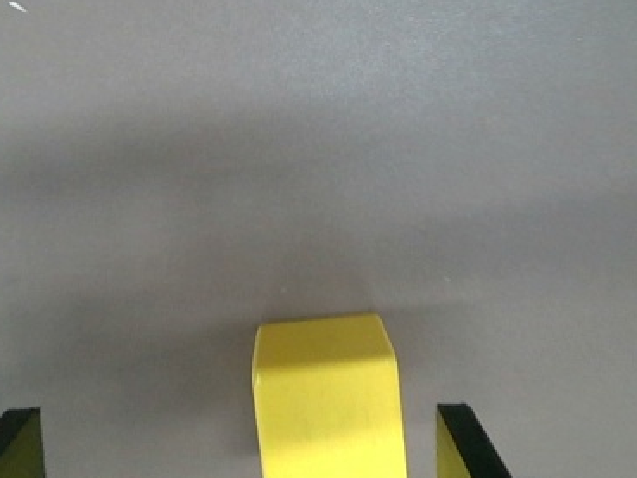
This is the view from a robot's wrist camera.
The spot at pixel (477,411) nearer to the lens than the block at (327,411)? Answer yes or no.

no

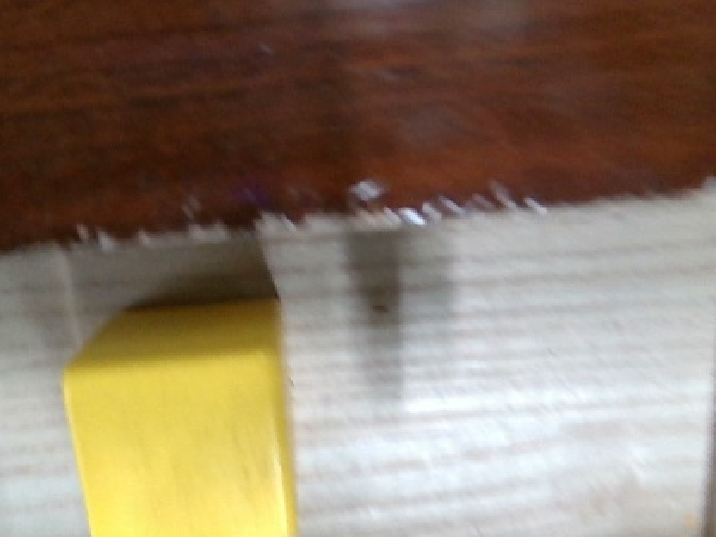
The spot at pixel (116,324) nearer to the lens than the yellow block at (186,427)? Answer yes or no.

no

